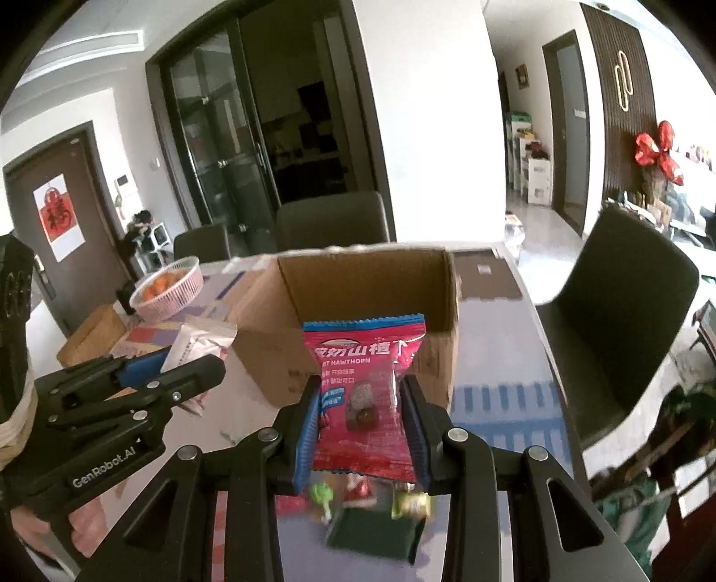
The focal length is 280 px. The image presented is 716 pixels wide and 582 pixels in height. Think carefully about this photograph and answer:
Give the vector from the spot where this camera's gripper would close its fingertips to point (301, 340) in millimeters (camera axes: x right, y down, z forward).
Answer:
(-54, -8, 105)

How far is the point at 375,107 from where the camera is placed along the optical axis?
3.470ft

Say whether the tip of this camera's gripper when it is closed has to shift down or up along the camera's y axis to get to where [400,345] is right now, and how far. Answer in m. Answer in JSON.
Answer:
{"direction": "up", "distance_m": 0.020}

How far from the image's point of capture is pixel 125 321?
0.669 m

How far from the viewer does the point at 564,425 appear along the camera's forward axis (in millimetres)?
241

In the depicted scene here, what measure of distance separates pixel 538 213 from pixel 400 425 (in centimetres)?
344.1

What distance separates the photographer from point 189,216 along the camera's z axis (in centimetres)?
172.5

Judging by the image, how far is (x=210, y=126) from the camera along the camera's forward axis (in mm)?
1352

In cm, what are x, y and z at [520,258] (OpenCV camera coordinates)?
(125.7, -38.9, 190.5)

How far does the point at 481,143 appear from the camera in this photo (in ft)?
3.467

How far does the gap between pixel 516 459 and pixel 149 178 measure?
251.9 centimetres

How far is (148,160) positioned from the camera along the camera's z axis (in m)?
1.430

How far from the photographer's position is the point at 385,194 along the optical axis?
1.339m

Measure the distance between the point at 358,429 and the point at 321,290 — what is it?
0.299m

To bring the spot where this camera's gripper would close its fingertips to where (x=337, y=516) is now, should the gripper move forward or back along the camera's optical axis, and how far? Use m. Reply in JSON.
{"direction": "forward", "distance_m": 0.087}

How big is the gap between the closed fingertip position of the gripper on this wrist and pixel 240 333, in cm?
17.5

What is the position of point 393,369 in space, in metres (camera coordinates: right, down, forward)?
(0.013, 0.026, 0.112)

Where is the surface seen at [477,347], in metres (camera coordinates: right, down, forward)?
(0.167, 0.057, 0.372)

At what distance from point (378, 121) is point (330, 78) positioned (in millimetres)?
508

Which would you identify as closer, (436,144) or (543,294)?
(436,144)

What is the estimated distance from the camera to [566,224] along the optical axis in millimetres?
2297

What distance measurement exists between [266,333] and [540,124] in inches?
156.23

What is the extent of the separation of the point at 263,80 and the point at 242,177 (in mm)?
732

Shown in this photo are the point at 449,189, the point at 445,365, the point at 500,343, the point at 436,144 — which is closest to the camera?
the point at 445,365

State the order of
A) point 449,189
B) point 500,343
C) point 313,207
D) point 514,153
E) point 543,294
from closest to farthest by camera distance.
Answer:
point 500,343 < point 313,207 < point 449,189 < point 543,294 < point 514,153

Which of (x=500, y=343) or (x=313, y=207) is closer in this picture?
(x=500, y=343)

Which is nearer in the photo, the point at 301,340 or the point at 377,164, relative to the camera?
the point at 301,340
